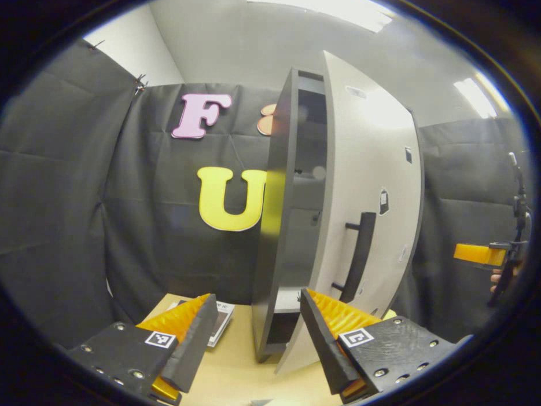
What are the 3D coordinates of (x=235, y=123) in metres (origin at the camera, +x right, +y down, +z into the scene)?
(-0.177, -0.480, 0.890)

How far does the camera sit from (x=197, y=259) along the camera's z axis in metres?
0.820

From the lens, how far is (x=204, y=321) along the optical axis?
0.313 ft

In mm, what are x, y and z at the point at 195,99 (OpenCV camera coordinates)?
(-421, -696, 861)

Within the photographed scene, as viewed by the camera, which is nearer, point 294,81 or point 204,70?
point 294,81

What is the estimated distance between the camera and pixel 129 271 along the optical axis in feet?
2.326

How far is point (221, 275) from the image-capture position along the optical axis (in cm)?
83.9

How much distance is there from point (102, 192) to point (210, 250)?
706 millimetres

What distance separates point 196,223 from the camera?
836mm

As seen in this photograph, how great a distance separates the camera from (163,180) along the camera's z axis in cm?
80.3

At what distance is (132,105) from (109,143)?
0.309 metres

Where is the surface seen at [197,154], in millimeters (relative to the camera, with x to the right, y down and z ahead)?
(-364, -282, 854)

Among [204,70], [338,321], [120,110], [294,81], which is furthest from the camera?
[204,70]

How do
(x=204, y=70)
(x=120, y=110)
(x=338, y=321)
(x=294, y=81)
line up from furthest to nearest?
1. (x=204, y=70)
2. (x=120, y=110)
3. (x=294, y=81)
4. (x=338, y=321)

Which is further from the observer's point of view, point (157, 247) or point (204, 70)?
point (204, 70)

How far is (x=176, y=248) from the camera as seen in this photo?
2.646 feet

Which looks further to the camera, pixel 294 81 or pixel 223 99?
pixel 223 99

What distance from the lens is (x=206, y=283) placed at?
32.42 inches

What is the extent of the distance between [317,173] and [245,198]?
38.0 cm

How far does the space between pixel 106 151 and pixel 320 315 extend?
1.181 meters

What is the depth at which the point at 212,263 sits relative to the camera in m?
0.833

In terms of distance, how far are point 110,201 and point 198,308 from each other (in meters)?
0.984

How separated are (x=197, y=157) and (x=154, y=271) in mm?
715
